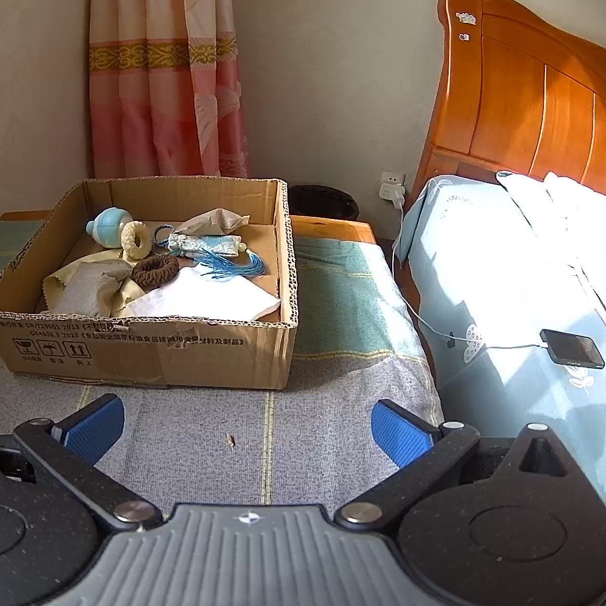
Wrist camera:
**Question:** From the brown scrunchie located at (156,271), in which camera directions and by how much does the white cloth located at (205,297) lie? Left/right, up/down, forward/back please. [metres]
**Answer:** right by 0.048 m, then down by 0.025 m, then back by 0.006 m

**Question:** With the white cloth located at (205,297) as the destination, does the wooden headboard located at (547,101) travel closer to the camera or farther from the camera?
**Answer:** closer

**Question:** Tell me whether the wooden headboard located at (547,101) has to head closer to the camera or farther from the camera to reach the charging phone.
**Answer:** closer

